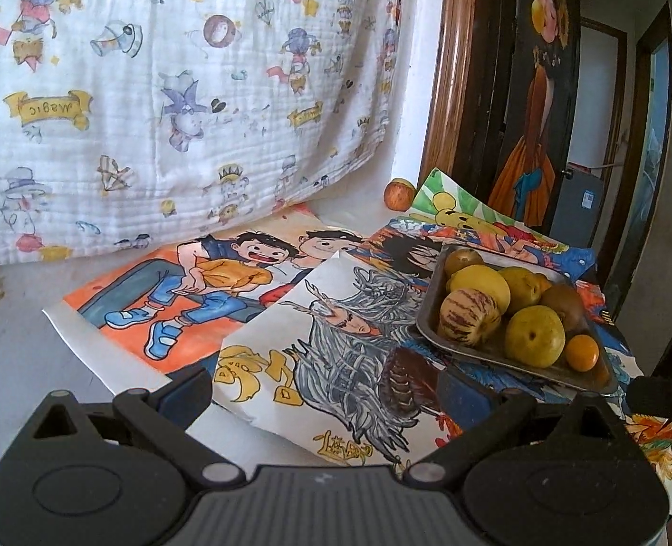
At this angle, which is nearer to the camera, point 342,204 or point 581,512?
point 581,512

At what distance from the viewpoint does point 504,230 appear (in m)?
0.71

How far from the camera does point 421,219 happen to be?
69.6cm

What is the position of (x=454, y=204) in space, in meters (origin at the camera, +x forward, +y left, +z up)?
(0.764, -0.270, 0.157)

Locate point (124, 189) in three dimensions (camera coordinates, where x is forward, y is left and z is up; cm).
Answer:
(25.0, 17.5, 7.1)

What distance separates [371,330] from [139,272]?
22.4 centimetres

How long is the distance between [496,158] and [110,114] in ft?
3.46

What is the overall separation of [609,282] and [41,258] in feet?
9.18

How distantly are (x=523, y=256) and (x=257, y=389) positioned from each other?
0.49 m

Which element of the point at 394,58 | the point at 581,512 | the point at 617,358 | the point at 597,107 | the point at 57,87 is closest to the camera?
the point at 581,512

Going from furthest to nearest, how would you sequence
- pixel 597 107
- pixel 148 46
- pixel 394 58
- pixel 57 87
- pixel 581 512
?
1. pixel 597 107
2. pixel 394 58
3. pixel 148 46
4. pixel 57 87
5. pixel 581 512

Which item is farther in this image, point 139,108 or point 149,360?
point 139,108

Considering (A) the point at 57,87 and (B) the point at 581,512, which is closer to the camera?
(B) the point at 581,512

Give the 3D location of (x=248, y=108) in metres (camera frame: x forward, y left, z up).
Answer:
(0.339, 0.091, 0.176)

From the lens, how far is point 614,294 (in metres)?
1.84

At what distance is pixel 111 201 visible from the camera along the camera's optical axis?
245mm

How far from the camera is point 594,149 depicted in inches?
75.02

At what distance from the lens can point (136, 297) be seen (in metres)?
0.27

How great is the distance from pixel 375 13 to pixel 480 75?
1.388 ft

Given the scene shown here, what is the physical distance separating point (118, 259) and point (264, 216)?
20.1 cm

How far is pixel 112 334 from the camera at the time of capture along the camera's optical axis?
0.725 ft

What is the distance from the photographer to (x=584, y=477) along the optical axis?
0.153 feet

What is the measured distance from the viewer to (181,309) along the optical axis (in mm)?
270
